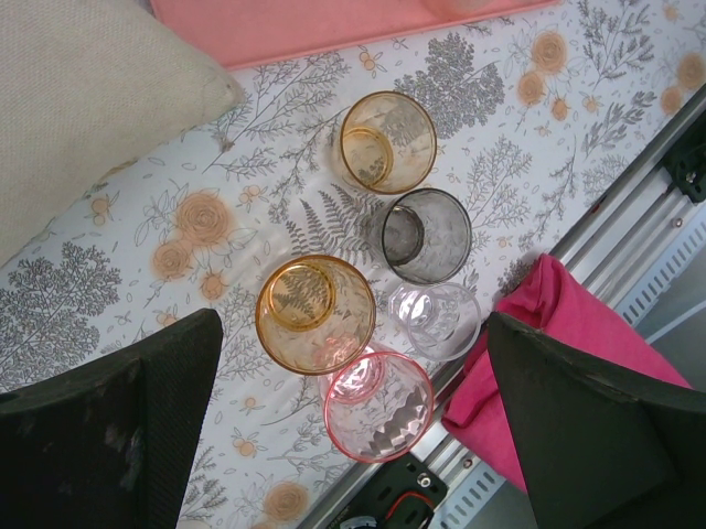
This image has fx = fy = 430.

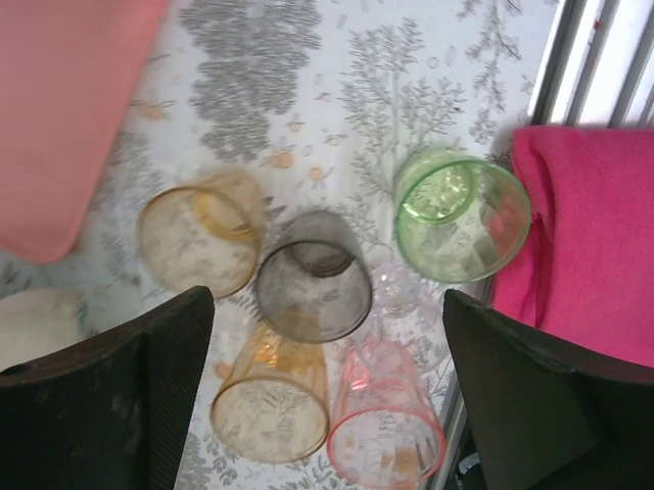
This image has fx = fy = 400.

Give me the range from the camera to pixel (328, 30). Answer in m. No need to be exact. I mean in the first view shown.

0.36

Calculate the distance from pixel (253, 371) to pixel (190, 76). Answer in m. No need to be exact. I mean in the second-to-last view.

0.24

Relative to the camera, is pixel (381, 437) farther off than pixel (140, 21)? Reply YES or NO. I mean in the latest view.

YES

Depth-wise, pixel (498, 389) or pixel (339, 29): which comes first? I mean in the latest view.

pixel (498, 389)

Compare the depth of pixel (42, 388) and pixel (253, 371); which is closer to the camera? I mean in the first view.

pixel (42, 388)

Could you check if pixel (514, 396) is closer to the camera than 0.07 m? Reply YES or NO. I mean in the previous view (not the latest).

NO

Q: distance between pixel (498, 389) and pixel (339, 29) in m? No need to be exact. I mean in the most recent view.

0.23

